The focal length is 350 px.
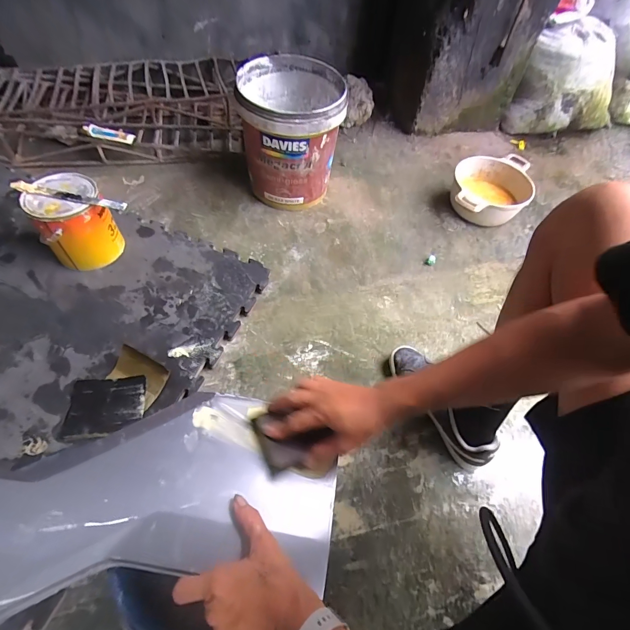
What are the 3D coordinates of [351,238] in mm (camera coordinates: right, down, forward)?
(112, -236, 1085)

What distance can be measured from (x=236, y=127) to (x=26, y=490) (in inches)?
50.43

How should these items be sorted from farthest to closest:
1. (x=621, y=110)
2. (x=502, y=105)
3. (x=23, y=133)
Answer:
1. (x=621, y=110)
2. (x=502, y=105)
3. (x=23, y=133)

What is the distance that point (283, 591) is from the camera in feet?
1.159

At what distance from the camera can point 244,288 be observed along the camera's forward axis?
906 mm

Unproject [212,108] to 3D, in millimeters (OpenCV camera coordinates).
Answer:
(-398, -802, 1366)

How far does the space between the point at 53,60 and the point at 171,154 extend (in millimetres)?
595

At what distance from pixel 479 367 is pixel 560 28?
1.711 m

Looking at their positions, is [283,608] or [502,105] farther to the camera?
[502,105]

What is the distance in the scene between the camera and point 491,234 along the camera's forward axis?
1151 mm

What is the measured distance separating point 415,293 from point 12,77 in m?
1.537

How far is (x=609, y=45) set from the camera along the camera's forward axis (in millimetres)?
1406

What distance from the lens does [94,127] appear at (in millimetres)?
1123

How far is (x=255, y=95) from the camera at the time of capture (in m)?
1.039

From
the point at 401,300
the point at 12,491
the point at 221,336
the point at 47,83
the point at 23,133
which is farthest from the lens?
the point at 47,83

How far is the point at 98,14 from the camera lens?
1217mm

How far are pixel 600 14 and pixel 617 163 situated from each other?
1.943 feet

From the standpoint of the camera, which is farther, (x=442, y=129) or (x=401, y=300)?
(x=442, y=129)

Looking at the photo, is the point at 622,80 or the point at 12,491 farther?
the point at 622,80

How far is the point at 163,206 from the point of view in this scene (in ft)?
3.511

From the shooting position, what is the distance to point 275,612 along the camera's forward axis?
0.342 metres

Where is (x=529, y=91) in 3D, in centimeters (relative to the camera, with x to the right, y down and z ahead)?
(85.6, -89.0, 140.4)

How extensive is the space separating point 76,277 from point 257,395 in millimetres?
551
